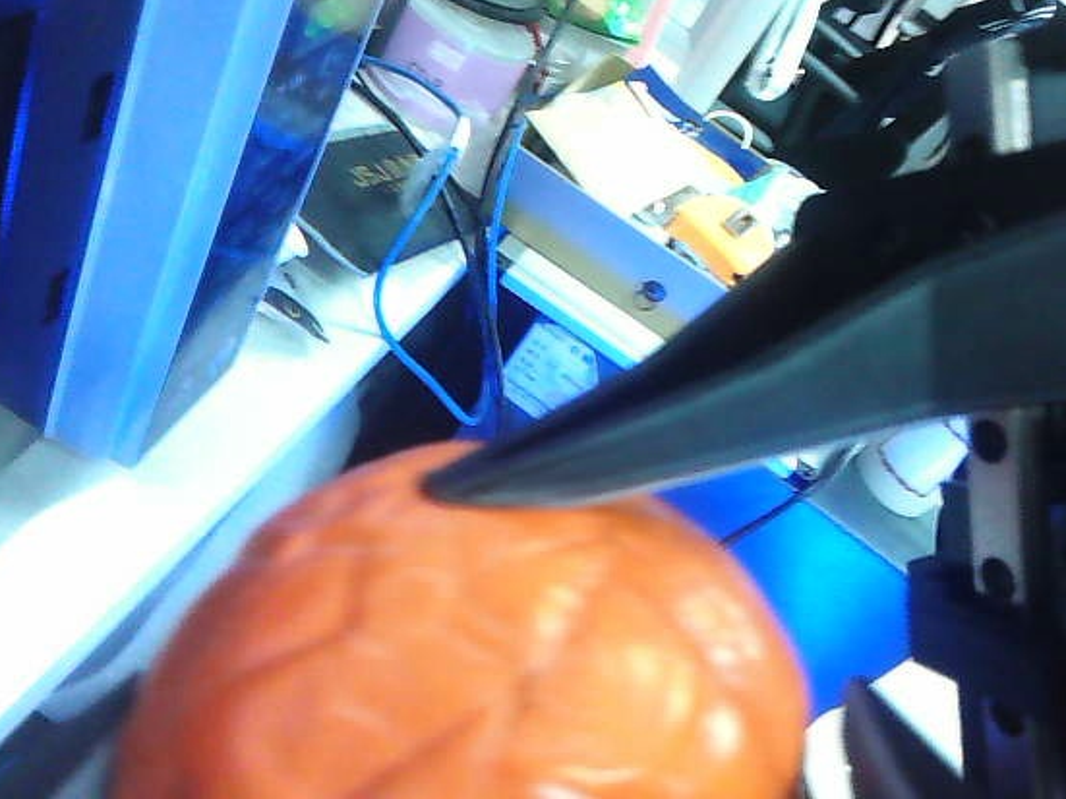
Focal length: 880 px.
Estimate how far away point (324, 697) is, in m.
0.075
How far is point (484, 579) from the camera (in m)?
0.081
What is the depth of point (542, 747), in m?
0.072
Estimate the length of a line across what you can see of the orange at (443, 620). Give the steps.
Actual span ≈ 5.9 cm
Edge pixels: (184, 620), (776, 620)
Span in the image = 776 - 184 = 592 px
